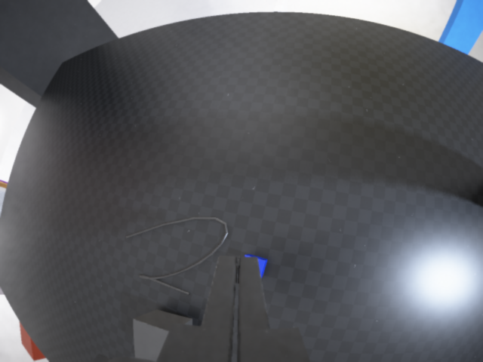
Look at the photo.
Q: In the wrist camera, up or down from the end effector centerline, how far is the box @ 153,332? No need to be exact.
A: Down by 14 cm.
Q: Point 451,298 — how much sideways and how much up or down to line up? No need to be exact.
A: Right by 33 cm; down by 12 cm.
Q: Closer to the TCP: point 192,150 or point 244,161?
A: Point 244,161.
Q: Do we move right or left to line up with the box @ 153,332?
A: Left.
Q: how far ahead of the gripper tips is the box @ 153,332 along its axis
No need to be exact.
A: About 6 cm.
